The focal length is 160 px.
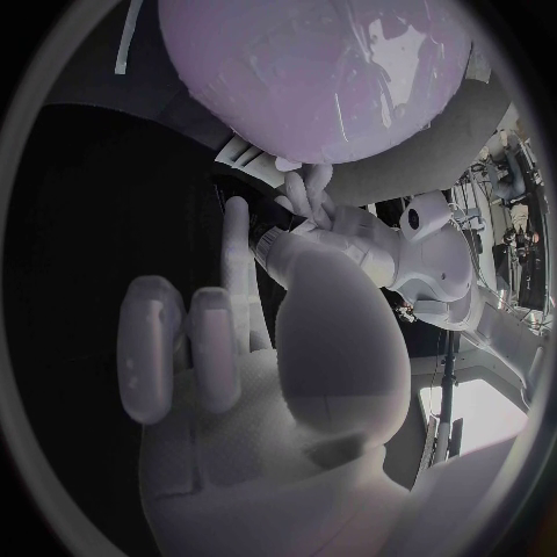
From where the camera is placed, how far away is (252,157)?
267 millimetres

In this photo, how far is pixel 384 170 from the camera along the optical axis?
32.3cm

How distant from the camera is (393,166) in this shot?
0.301 metres

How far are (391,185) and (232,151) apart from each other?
0.478 meters

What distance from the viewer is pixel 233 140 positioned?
0.225 m

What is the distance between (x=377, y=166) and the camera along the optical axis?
314mm

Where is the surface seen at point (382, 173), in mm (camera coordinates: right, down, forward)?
(303, -234, 338)

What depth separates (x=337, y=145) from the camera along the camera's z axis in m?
0.063

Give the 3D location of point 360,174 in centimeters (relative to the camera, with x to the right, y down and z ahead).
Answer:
(23.9, -22.9, 35.8)

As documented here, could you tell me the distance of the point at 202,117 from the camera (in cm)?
17.1

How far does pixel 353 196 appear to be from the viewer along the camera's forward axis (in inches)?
18.79
